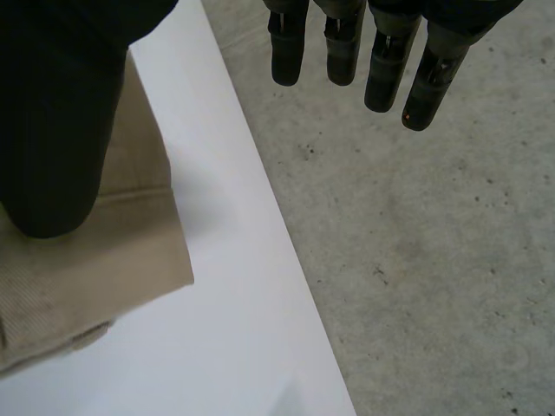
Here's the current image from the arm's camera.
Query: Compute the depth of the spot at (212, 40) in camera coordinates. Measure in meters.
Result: 0.523 meters
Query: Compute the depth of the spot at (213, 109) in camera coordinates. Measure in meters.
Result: 0.402 meters
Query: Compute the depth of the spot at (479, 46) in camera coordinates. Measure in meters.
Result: 0.444 meters
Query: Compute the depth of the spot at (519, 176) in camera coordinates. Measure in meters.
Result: 0.440 meters
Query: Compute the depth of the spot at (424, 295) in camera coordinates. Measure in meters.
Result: 0.479 meters
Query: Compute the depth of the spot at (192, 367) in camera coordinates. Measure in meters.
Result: 0.199 meters
